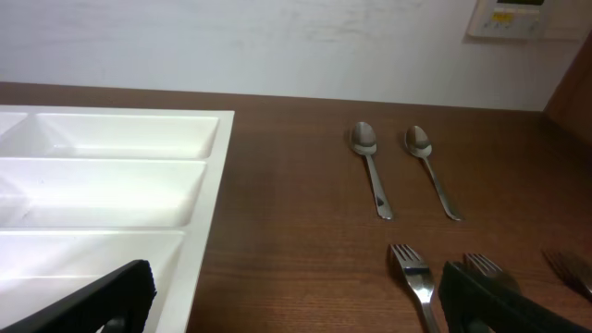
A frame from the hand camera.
<question>How far left or right of the fingertips is the fork seen at [413, 267]? A rough figure will do.</question>
<answer>right by 11 cm</answer>
<question>the depth at the spoon seen at [363, 139]? A rough figure will do.</question>
<answer>about 45 cm</answer>
<question>distance left right from fingers to the spoon seen at [363, 139]? A rough figure will do.</question>
<answer>right by 10 cm</answer>
<question>What distance along the pointing axis separates the jaws from the fork seen at [413, 267]? A rough figure will do.</question>
<answer>about 14 cm</answer>
